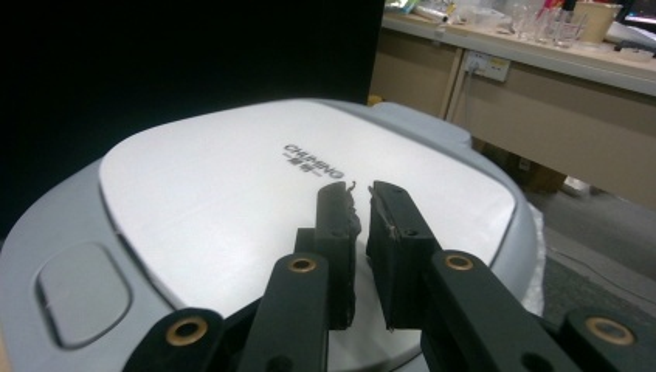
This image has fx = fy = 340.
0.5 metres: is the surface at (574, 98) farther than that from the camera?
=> Yes.
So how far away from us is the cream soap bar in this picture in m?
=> Not in the image.
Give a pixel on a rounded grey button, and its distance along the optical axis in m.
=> (82, 295), 0.10 metres
